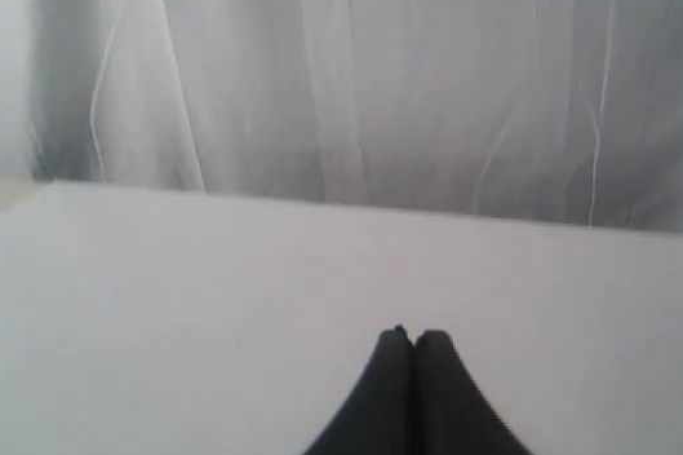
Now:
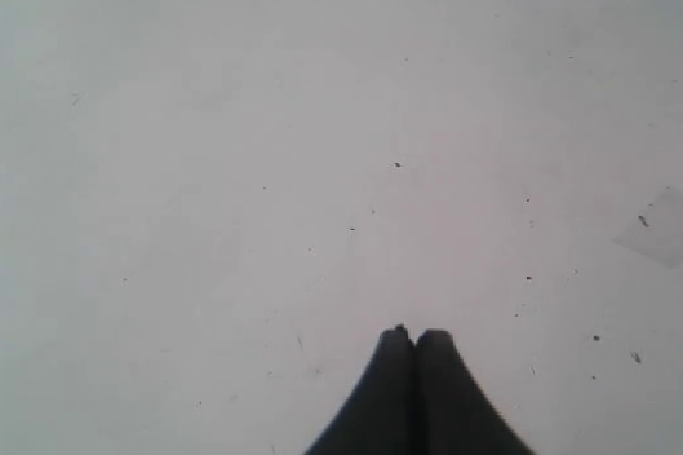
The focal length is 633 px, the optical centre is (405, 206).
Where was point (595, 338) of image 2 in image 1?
out of view
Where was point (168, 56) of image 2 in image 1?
[321, 335]
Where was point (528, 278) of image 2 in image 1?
out of view
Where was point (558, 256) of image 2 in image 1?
out of view
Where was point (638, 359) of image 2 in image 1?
out of view
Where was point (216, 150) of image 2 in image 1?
hidden
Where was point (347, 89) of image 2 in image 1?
hidden
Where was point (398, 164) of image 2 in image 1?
out of view
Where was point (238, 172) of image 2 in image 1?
out of view
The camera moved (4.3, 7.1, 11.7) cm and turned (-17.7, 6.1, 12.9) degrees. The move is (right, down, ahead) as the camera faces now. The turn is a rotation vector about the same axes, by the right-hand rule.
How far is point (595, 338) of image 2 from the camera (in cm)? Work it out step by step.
Same point in image 1: out of view, so can't triangulate
Estimated depth ≈ 24.9 cm
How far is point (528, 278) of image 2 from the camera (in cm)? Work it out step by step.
Same point in image 1: out of view, so can't triangulate
Estimated depth ≈ 27.5 cm
